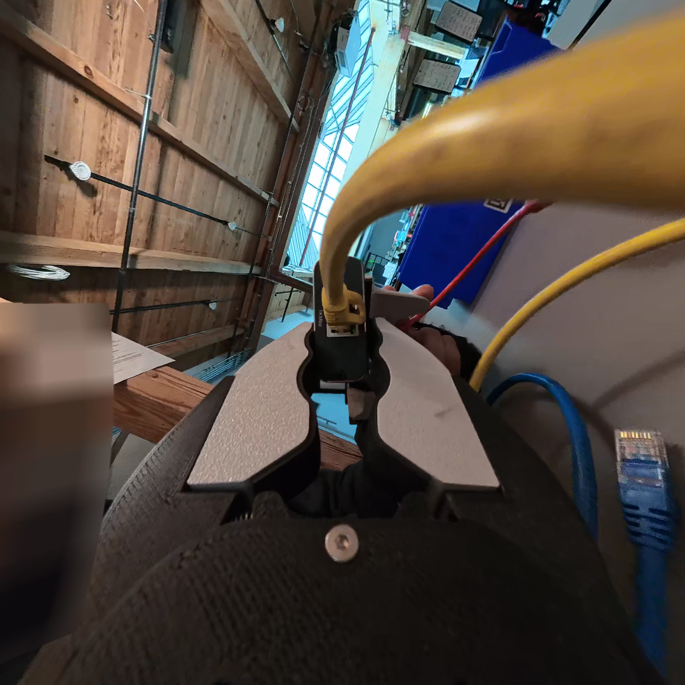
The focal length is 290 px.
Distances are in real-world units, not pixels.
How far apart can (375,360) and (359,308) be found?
0.072ft

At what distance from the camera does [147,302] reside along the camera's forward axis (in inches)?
138.40

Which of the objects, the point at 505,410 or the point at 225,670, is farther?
the point at 505,410

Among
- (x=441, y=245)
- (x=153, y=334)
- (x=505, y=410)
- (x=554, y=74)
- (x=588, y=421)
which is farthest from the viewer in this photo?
(x=153, y=334)

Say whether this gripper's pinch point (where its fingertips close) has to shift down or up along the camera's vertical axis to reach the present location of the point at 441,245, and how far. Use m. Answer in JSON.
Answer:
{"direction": "up", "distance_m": 0.113}

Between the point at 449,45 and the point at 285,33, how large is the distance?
2929mm

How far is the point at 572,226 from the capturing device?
0.730ft

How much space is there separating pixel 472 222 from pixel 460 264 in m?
0.050

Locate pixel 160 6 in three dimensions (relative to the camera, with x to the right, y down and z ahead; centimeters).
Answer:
(-130.1, -239.5, 204.9)

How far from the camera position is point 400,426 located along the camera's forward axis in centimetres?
7.6

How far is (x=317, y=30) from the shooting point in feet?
14.384

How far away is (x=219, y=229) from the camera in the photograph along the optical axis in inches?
170.10

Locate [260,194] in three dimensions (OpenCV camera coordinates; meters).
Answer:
(-1.285, -2.321, 4.510)

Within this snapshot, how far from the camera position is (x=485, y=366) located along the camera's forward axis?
0.167 metres

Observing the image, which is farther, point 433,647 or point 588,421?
point 588,421

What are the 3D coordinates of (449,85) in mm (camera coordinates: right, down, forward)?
(844, -2025, 2264)

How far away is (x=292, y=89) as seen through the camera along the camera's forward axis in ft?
15.497

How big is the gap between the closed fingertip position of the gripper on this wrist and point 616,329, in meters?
0.139

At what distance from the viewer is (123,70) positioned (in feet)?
7.663

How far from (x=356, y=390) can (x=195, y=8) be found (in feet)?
14.188

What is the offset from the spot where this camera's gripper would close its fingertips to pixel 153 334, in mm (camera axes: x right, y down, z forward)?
(-2524, -99, 3688)

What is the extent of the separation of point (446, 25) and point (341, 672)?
11.210ft

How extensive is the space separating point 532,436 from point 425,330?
10.8 cm

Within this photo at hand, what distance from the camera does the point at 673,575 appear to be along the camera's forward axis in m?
0.090

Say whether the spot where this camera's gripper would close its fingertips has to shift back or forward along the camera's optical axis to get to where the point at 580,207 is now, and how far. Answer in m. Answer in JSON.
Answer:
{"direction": "forward", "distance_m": 0.077}

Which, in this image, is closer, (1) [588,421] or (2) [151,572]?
(2) [151,572]

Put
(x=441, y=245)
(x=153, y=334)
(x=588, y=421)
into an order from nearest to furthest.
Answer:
(x=588, y=421) → (x=441, y=245) → (x=153, y=334)
